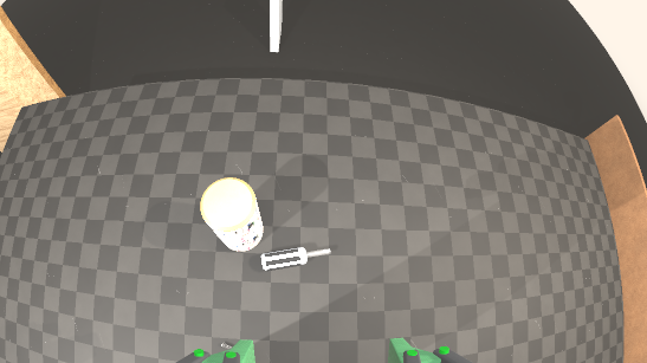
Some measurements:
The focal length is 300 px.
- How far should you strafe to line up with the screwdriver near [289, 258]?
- left by 4.3 centimetres
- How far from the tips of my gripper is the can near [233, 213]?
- about 22.3 centimetres
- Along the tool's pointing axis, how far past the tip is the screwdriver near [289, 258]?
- about 27.6 centimetres
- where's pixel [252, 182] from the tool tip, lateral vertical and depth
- left by 10.8 centimetres, up by 10.0 centimetres, forward by 34.0 centimetres
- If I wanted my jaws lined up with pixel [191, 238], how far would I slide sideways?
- left by 19.9 centimetres
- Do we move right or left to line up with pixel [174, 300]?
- left
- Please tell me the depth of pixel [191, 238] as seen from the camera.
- about 43.0 centimetres
